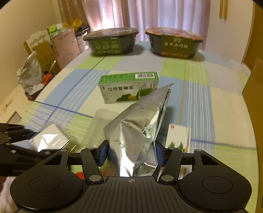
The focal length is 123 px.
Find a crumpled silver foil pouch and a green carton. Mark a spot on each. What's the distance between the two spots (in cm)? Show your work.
Crumpled silver foil pouch: at (140, 127), depth ≈ 12.8 cm
Green carton: at (129, 87), depth ≈ 23.5 cm
Offset in the image plane ≈ 6.7 cm
Depth offset = 23.5 − 12.8 = 10.7 cm
Total distance = √(offset in the image plane² + depth offset²) = √(6.7² + 10.7²) = 12.6 cm
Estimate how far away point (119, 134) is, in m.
0.124
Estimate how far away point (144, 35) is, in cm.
120.6
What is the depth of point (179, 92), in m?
0.275
